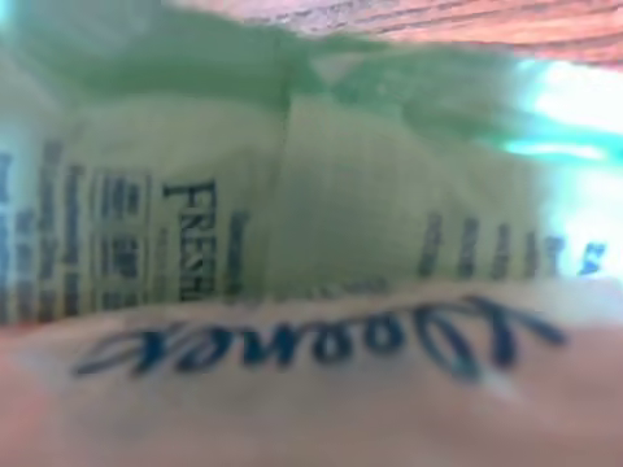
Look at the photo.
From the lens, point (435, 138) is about 148 mm away.
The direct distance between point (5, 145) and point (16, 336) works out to 62 mm.
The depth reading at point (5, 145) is 126 mm.
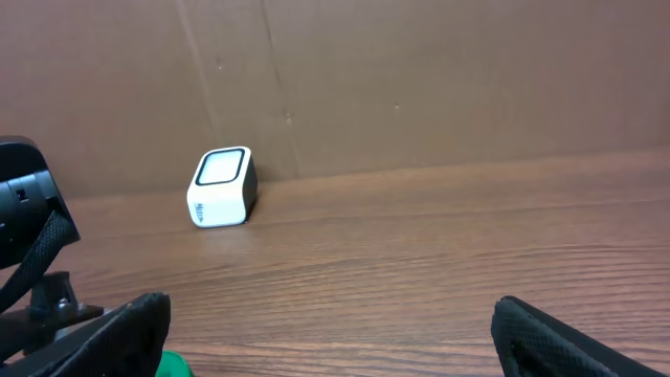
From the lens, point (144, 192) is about 715 mm away.
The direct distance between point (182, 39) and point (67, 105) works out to 292 mm.
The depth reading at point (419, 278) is 364 mm.
